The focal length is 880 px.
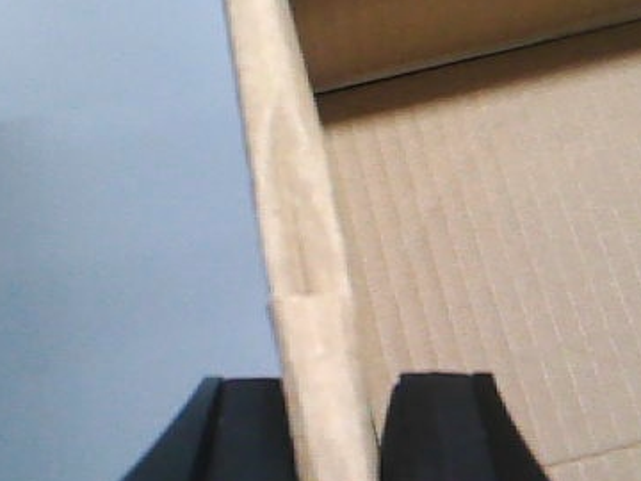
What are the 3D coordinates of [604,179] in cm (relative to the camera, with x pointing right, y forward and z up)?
(10.5, 32.5, 2.3)

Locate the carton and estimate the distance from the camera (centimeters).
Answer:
(640, 291), 31.0 centimeters

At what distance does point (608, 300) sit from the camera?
311 mm

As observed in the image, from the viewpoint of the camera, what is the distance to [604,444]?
297 mm

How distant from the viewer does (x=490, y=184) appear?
32.8 centimetres

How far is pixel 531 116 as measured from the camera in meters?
0.33

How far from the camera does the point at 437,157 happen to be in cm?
33.3

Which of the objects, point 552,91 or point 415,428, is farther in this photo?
point 552,91

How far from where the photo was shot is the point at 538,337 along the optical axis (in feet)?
0.99

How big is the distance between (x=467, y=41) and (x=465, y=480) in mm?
243

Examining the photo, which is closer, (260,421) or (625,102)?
(260,421)

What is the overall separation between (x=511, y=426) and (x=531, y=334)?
0.700 feet

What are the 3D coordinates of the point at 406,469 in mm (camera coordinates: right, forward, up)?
(9, 90, -23)

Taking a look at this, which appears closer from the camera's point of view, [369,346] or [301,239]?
[301,239]

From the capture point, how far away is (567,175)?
1.071ft

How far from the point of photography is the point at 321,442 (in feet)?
0.31

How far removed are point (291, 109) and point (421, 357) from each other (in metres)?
0.20

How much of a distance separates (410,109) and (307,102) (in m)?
0.22
